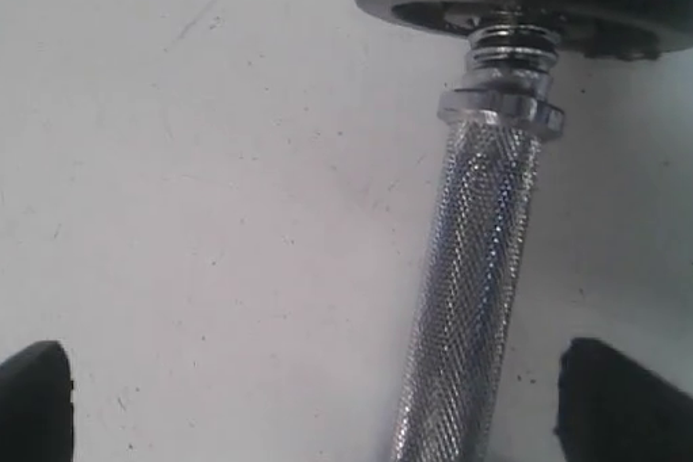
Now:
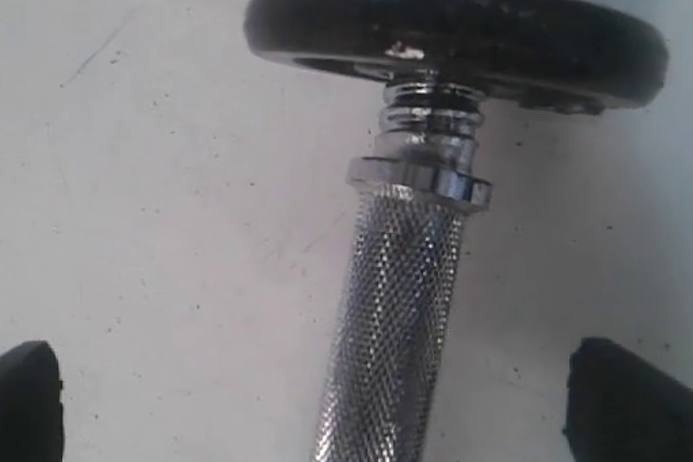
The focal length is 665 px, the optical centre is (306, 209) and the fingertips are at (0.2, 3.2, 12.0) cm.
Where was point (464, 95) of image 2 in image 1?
[541, 35]
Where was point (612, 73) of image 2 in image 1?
[673, 8]
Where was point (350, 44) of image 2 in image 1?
out of view
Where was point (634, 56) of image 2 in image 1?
out of view
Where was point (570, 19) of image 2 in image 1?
out of view
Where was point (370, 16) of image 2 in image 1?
out of view
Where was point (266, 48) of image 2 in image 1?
out of view
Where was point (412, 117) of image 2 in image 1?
[496, 55]
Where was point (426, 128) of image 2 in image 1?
[508, 64]
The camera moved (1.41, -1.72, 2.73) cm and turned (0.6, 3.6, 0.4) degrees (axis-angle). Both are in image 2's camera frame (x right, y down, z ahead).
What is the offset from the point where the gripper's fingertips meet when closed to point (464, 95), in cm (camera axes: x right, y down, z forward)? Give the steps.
In image 1: (541, 35)
Lens distortion: small
Without the rotation = (541, 35) rotated by (-0.6, -3.6, -0.4) degrees = (493, 44)
Shift in y = 44 - 95 = -51 px
Pixels from centre = 44 - 209 = -165 px
Depth = (focal length * move down - pixels from centre * move ahead) / shift = (665 * (-1.72) - (-165) * 2.73) / (-51) = (-1143.8 - (-450.45)) / (-51) = -693.35 / (-51) = 13.6 cm
Right of the camera = (x - centre x) * depth / focal length = (464 - 306) * 13.6 / 665 = 3.2 cm
Down from the camera = (y - centre y) * depth / focal length = (95 - 209) * 13.6 / 665 = -2.3 cm
From the fingertips = (right, down, depth) - fingertips = (3.2, -2.3, 13.6) - (0.2, 3.2, 12.0) = (3.0, -5.5, 1.6) cm
Would closing now pinch that exact spot? no
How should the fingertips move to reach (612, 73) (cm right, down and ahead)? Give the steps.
In image 1: (673, 8)
Lens distortion: small
Without the rotation = (673, 8) rotated by (-0.6, -3.6, -0.4) degrees = (618, 19)
Shift in y = 19 - 73 = -54 px
Pixels from centre = 19 - 209 = -190 px
Depth = (focal length * move down - pixels from centre * move ahead) / shift = (665 * (-1.72) - (-190) * 2.73) / (-54) = (-1143.8 - (-518.7)) / (-54) = -625.1 / (-54) = 11.6 cm
Right of the camera = (x - centre x) * depth / focal length = (612 - 306) * 11.6 / 665 = 5.3 cm
Down from the camera = (y - centre y) * depth / focal length = (73 - 209) * 11.6 / 665 = -2.4 cm
From the fingertips = (right, down, depth) - fingertips = (5.3, -2.4, 11.6) - (0.2, 3.2, 12.0) = (5.1, -5.6, -0.4) cm
Would closing now pinch that exact spot? no
